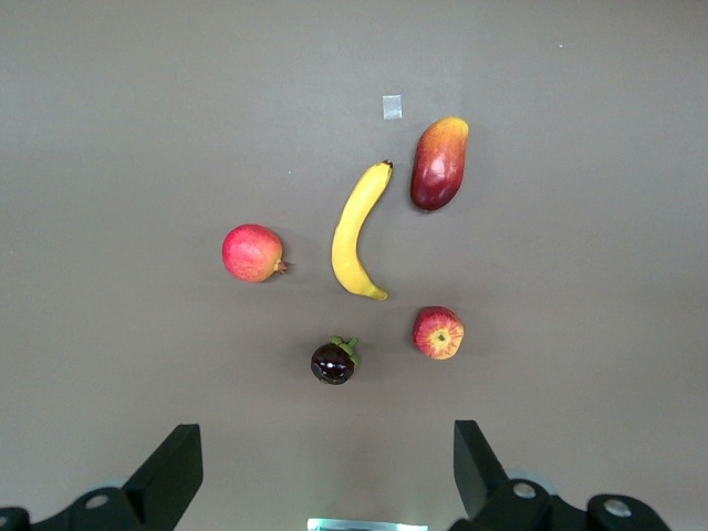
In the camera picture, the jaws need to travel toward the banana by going up.
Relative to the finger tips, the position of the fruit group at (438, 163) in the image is higher.
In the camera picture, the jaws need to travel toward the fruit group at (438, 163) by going up.
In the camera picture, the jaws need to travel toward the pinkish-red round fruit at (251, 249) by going up.
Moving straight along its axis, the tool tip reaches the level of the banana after 16.4 inches.
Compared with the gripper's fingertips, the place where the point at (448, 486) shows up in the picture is lower.
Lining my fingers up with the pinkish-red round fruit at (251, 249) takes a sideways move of 4.9 inches to the left.
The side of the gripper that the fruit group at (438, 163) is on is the right.
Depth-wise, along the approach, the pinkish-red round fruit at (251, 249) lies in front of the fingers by 15.2 inches.
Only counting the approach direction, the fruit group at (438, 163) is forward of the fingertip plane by 14.9 inches.
